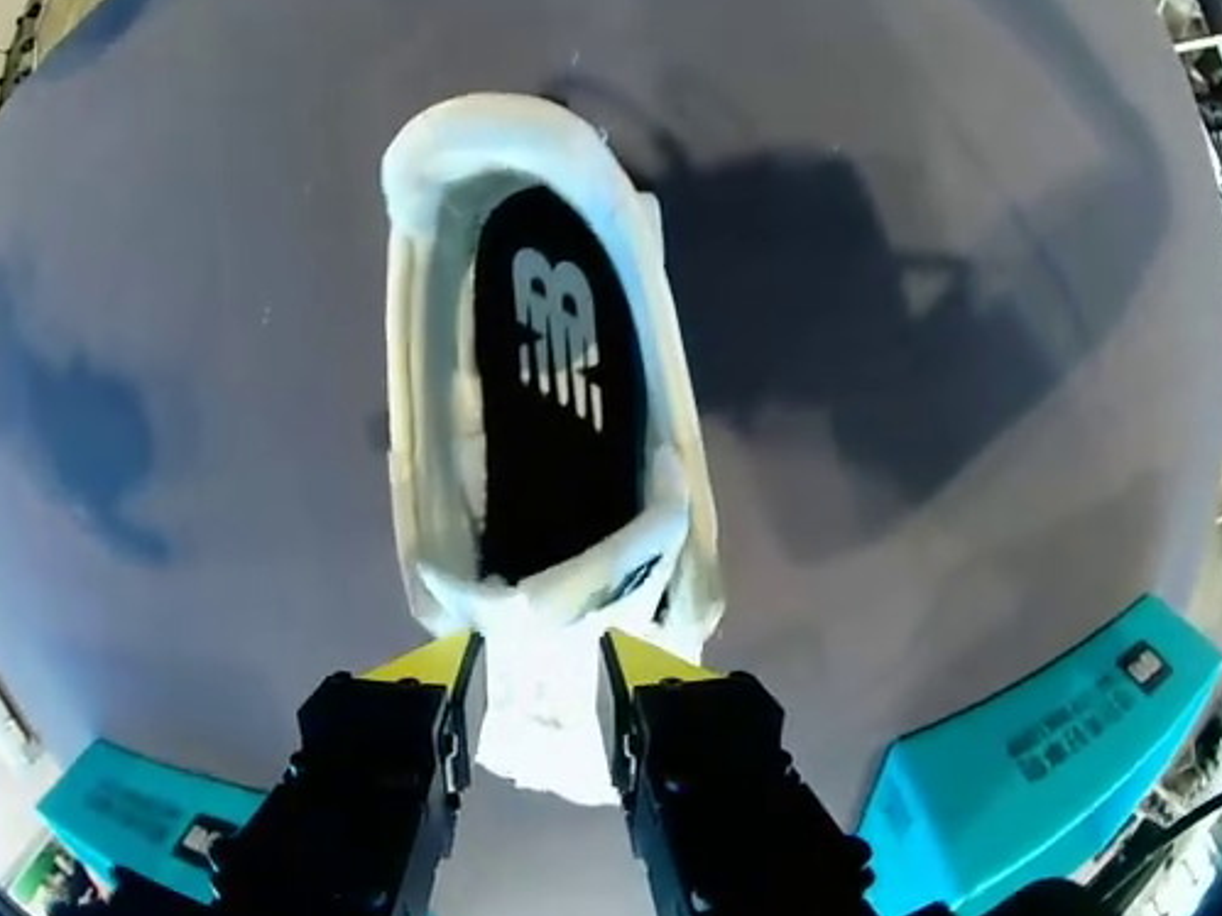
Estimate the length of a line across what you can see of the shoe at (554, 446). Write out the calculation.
Actual size ≈ 8.0 cm
Edges: (390, 465), (699, 431)
Size in pixels = √((699 − 390)² + (465 − 431)²) = 311 px
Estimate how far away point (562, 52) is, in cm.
17.7
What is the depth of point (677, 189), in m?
0.189
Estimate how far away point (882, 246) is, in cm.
18.4
